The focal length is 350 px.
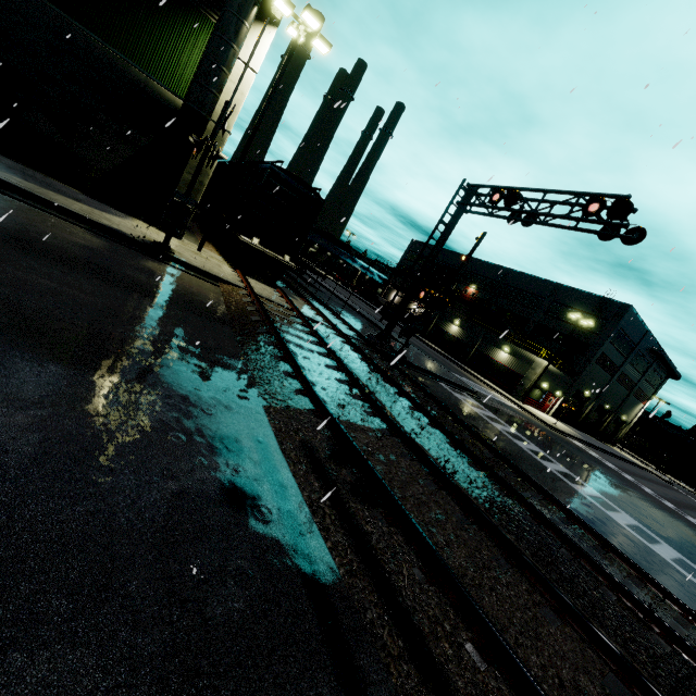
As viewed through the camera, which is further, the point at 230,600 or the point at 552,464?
the point at 552,464

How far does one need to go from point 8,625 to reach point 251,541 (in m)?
1.76

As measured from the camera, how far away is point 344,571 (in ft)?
11.9

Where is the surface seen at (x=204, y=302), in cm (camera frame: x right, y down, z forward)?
(-402, -127, 979)

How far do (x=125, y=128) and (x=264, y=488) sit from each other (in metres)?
15.3

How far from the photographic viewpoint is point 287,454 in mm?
5086

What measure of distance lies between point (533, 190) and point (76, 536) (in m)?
16.6

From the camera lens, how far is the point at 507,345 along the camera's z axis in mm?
39062

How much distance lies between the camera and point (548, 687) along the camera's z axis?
348cm

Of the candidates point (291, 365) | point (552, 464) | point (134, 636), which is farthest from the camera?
point (552, 464)

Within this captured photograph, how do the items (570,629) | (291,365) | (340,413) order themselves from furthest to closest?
(291,365)
(340,413)
(570,629)

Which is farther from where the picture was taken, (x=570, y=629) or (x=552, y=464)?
(x=552, y=464)

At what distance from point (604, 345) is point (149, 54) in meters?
45.9

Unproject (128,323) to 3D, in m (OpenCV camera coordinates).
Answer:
(-3.90, -0.44, 6.20)

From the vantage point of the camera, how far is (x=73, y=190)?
504 inches

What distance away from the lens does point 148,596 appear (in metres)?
2.51

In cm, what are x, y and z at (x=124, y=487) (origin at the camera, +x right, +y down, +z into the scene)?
(-205, 128, 320)

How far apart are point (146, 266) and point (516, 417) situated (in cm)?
2397

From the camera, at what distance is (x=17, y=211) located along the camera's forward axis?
27.7 ft

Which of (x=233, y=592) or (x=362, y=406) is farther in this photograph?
(x=362, y=406)

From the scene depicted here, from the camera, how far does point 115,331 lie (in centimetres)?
571

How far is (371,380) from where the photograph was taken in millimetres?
11344

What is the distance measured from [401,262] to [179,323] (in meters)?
67.0
